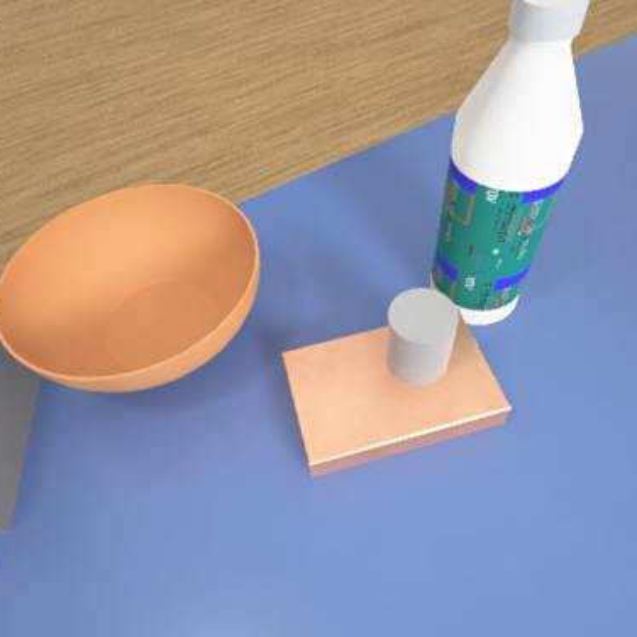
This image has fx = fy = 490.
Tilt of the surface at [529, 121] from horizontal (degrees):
65
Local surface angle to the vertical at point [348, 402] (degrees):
90
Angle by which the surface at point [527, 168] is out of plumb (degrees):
0
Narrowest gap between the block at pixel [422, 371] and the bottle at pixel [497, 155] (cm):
0.6
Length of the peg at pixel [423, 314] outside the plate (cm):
4.4
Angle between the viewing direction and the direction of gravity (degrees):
37
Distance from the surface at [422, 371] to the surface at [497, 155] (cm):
11.8
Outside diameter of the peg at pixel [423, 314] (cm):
3.7
